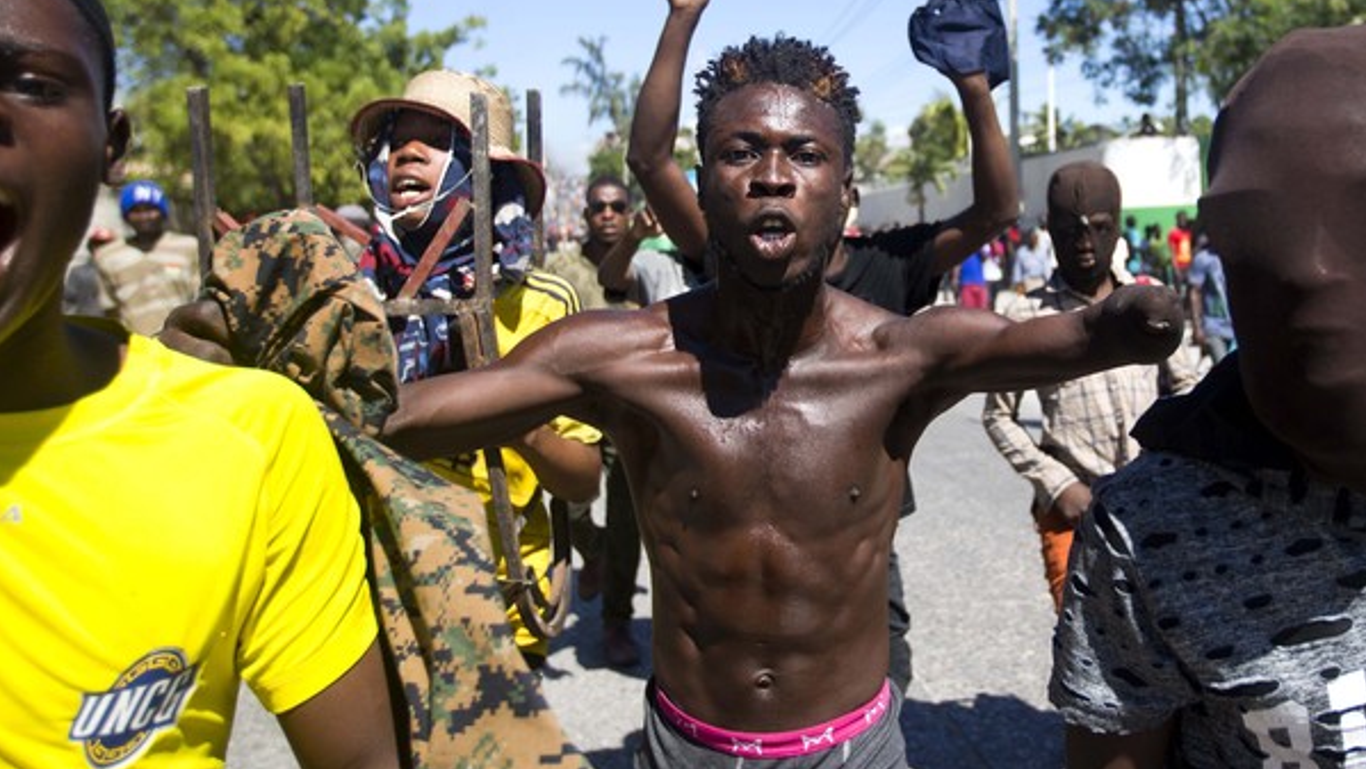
Tell me how far into the scene the gray patterned t-shirt located at (x=1353, y=626) sits, measured from the camera.
Around 4.3 feet.
Tell me the distance from the camera to the straw hat.
Close to 8.0 feet.
From the gray patterned t-shirt located at (x=1353, y=626), how far is the straw hat located at (x=459, y=112)?
roughly 5.0 feet
the depth at pixel (x=69, y=530)?
About 3.9 feet.
How far apart, point to point, are pixel (x=69, y=530) and pixel (x=1319, y=83)?
The distance is about 3.2 feet.
